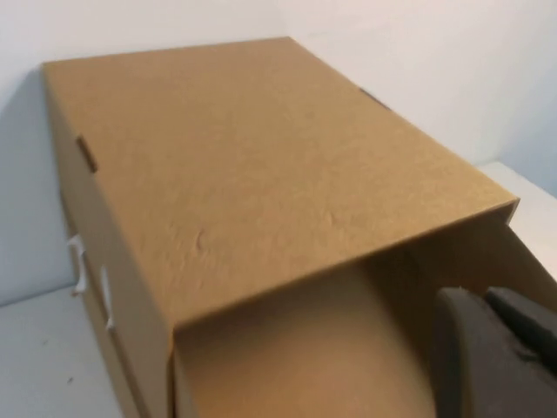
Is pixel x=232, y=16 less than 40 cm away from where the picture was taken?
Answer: No
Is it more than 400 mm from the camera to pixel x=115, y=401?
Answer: Yes
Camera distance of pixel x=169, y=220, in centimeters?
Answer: 35.5 cm
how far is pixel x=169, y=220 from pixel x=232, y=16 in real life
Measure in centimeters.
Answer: 34.2 cm
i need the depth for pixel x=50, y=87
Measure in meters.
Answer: 0.504 m
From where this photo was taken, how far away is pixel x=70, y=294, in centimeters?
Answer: 68.4 cm
